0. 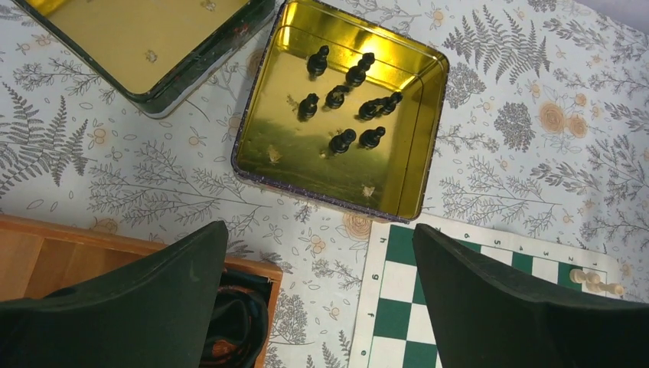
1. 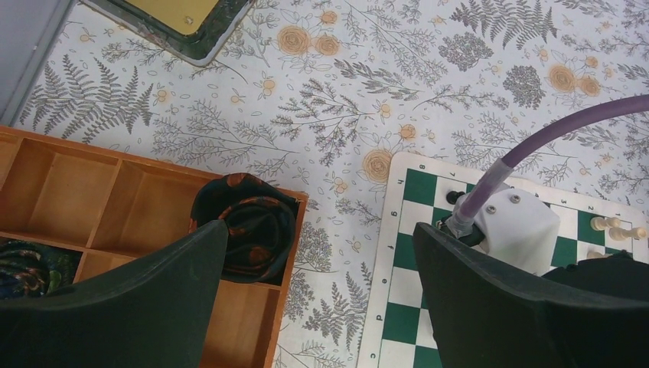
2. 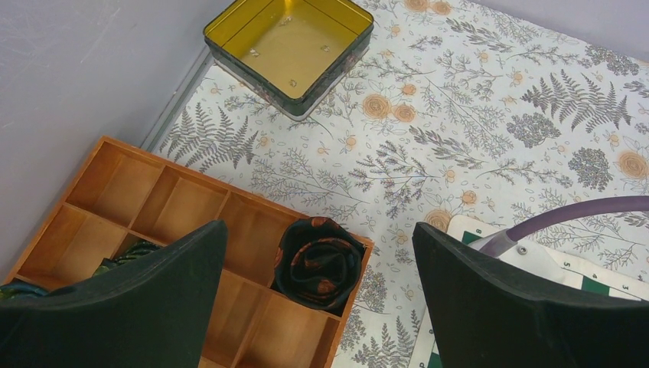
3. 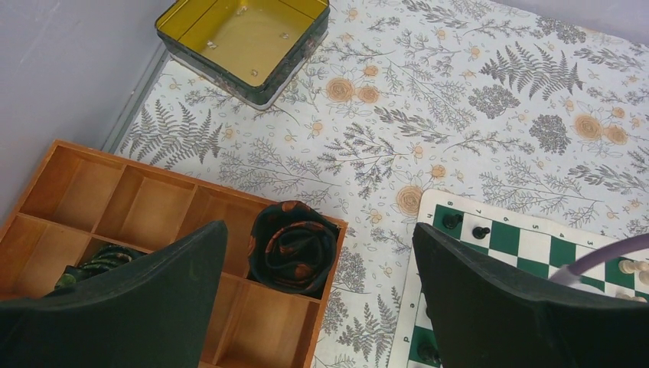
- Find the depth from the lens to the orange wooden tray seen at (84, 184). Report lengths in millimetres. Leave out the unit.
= 395
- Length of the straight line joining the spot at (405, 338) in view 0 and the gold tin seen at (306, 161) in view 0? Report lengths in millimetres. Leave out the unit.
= 203
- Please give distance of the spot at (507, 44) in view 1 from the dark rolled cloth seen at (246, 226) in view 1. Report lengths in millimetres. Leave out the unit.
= 410
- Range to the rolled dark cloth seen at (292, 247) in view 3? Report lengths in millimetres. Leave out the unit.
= 342
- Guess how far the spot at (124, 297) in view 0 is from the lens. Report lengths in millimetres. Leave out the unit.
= 71
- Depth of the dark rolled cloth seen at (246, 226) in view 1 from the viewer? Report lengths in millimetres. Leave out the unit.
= 291
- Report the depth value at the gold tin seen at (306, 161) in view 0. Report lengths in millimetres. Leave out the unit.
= 329
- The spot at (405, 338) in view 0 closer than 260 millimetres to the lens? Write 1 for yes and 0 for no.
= 0
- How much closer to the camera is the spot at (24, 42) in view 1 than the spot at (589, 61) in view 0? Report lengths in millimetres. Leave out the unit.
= 85
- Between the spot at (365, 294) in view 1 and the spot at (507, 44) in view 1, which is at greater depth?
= spot at (507, 44) in view 1
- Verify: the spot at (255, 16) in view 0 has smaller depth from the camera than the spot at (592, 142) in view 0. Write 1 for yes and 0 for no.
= 1
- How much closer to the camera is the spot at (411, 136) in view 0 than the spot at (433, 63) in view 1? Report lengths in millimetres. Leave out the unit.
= 72
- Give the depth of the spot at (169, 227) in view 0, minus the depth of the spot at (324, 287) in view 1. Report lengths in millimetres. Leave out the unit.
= -48
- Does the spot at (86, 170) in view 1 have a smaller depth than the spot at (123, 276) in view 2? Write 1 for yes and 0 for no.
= 0
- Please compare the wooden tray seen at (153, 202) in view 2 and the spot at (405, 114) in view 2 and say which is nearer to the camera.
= wooden tray seen at (153, 202) in view 2
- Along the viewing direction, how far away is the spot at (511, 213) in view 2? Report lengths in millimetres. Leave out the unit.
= 420
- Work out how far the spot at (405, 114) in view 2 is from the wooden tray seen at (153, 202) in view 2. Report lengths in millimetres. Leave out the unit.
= 344
